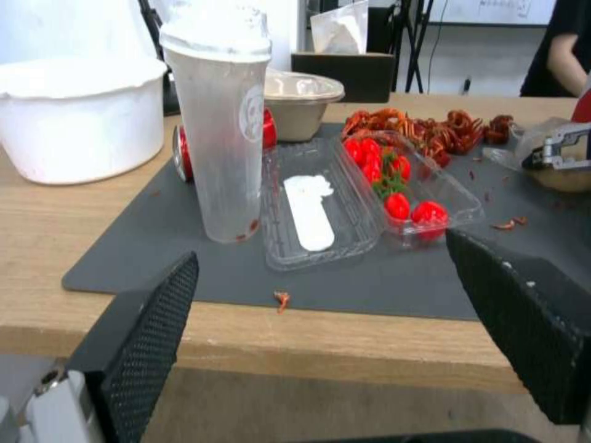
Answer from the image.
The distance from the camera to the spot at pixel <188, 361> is 220 mm.
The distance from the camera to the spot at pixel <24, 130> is 336 mm.
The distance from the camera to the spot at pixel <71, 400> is 60 mm.
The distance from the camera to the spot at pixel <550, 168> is 371 mm.
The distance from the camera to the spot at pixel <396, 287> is 249 mm.
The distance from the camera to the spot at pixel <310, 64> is 649 mm.
